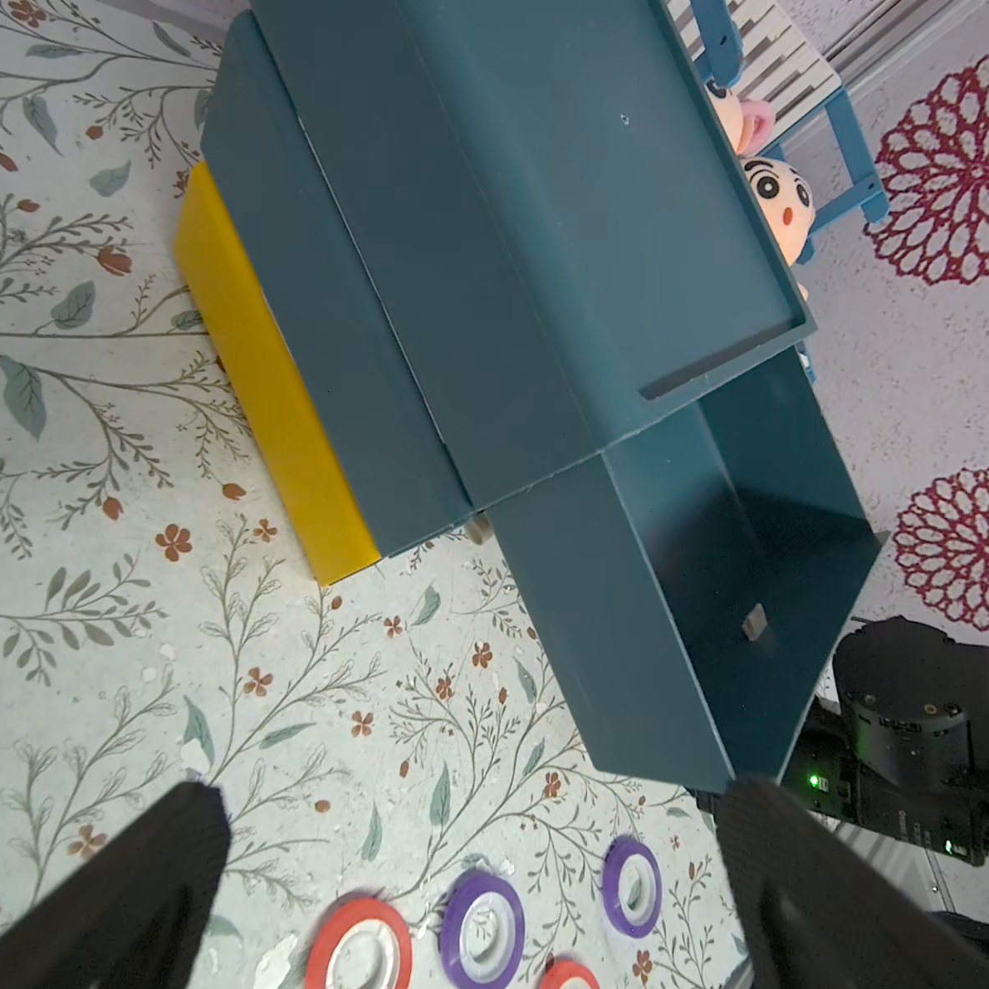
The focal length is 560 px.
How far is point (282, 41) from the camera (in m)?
0.196
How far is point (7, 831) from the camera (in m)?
0.218
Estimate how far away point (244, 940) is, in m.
0.252
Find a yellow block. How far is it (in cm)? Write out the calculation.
Location: (281, 413)
Edge pixels: (185, 198), (351, 573)
Apparent size = √((351 − 185)² + (573 − 198)²) = 410 px
Physical size ≈ 19.3 cm
Distance from the camera = focal length × physical size ÷ apparent size = 560 × 19.3 ÷ 410 = 26.4 cm
